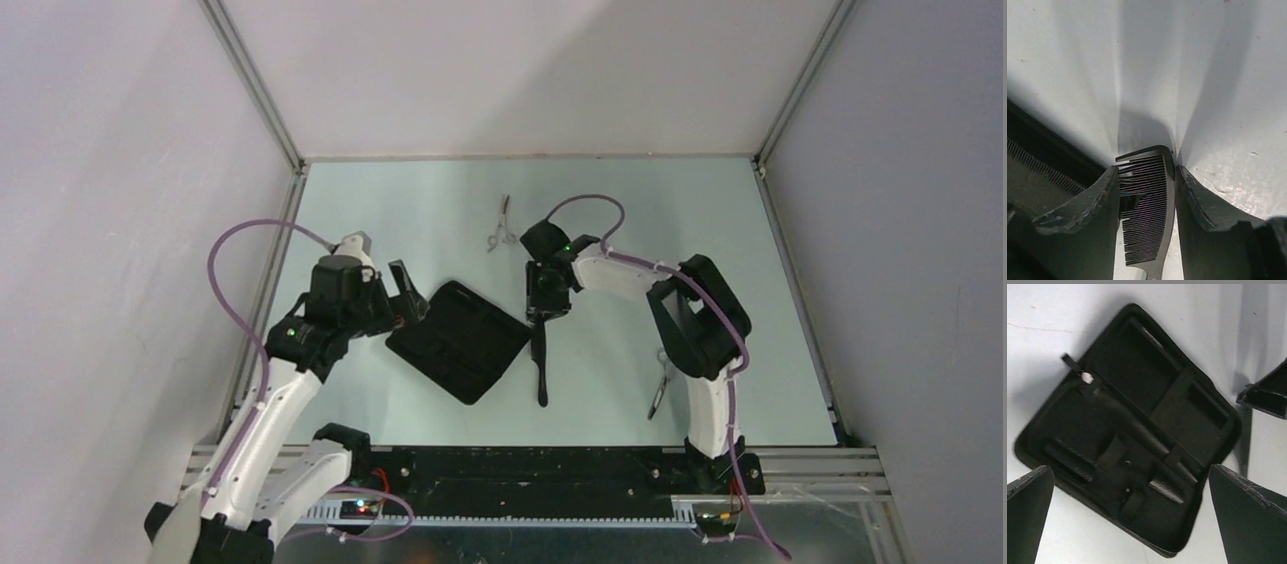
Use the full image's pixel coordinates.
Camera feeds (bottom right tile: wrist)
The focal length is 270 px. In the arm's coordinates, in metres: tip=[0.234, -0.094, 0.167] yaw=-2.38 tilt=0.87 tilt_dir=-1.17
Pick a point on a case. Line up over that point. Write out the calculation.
Case: pixel (1128, 436)
Going straight down, the gripper lands at: (1080, 446)
Offset right in the picture ≈ 0.057 m
Offset up in the picture ≈ 0.008 m
Picture right, in the arm's axes = (cos(yaw), sin(yaw)) = (cos(-2.38), sin(-2.38)) = (-0.724, -0.690)
Picture up, in the arm's axes = (-sin(yaw), cos(yaw)) = (0.690, -0.724)
Move = offset right · picture right + offset up · picture up = 0.057 · (-0.724, -0.690) + 0.008 · (0.690, -0.724) = (-0.036, -0.045) m
Goal = tip + move = (0.234, -0.094) + (-0.036, -0.045) = (0.198, -0.139) m
Distance to move = √((-0.036)² + (-0.045)²) = 0.058 m
Lined up already (within 0.02 m)? 0.058 ≥ 0.02, so no
